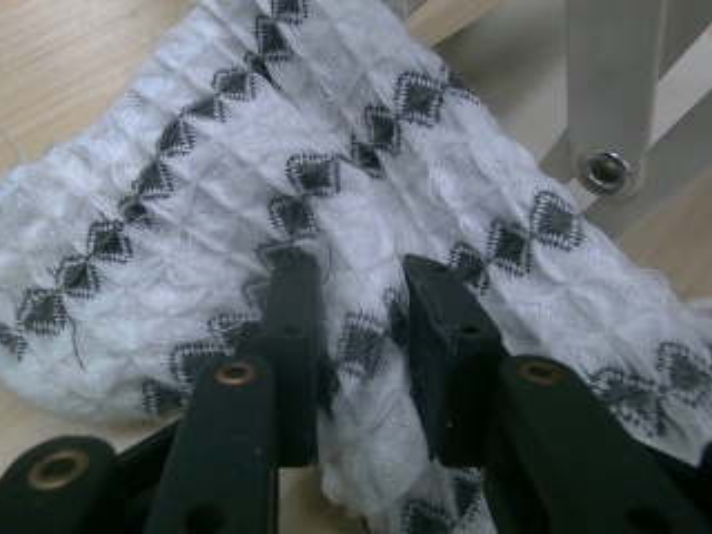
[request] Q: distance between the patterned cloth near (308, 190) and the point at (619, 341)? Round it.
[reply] 7 centimetres
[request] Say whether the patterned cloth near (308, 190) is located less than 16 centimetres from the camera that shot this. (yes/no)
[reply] yes
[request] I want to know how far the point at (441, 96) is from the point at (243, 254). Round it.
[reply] 5 centimetres
